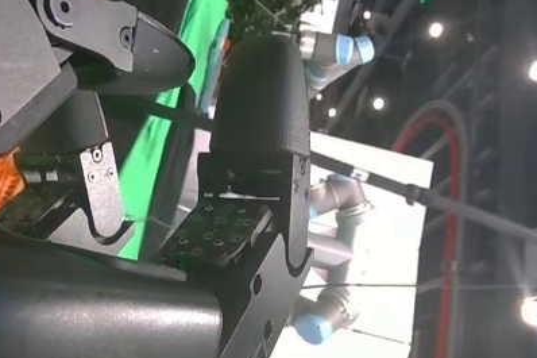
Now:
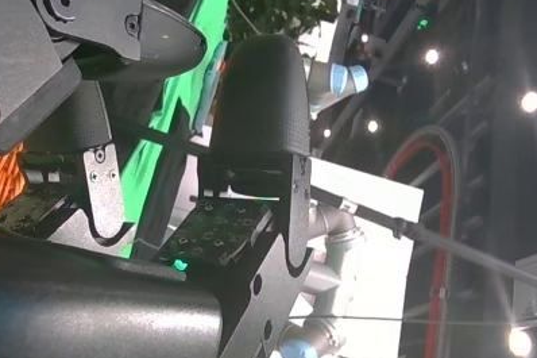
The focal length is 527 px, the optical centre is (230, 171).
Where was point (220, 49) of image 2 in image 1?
[223, 27]
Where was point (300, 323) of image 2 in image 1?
[314, 297]
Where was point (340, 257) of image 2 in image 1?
[352, 231]
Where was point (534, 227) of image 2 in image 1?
out of view
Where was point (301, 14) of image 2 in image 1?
out of view
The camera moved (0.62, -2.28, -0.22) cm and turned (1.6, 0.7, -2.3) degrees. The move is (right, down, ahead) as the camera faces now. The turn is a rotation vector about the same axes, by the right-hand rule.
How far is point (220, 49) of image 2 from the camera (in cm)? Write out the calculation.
Same point in image 1: (223, 27)
Lens distortion: small
Without the rotation = (223, 27) rotated by (-1.6, -0.7, 2.3) degrees = (222, 42)
Shift in y = 42 − 49 = -7 px, too small to triangulate
Depth ≈ 173.5 cm
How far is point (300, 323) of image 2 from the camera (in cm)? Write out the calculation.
Same point in image 1: (314, 297)
Lens distortion: small
Without the rotation = (314, 297) rotated by (-1.6, -0.7, 2.3) degrees = (303, 316)
Shift in y = 316 − 323 = -7 px, too small to triangulate
Depth ≈ 168.4 cm
